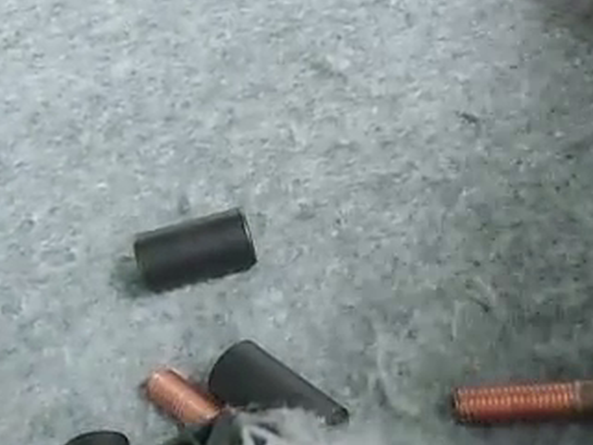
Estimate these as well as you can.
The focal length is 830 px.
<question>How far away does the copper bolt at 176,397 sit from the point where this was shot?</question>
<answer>0.215 m</answer>
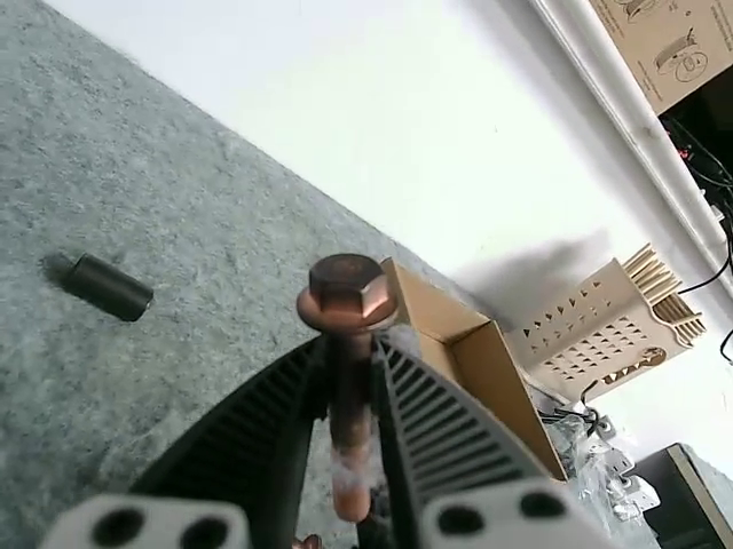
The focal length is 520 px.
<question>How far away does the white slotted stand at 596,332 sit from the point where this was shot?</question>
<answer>0.612 m</answer>
